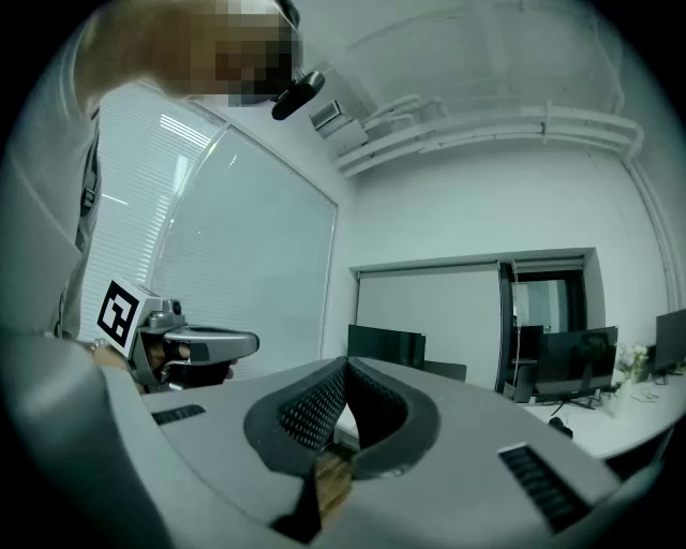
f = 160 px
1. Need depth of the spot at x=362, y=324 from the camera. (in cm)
About 167.0 centimeters
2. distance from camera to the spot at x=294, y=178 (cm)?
About 127.3 centimeters
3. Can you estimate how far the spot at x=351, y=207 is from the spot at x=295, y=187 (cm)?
About 78.1 centimeters
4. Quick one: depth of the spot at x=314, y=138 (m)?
About 1.455 meters
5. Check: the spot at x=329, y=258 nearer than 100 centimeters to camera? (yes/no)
No
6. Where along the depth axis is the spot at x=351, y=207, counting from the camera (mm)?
About 1876 millimeters
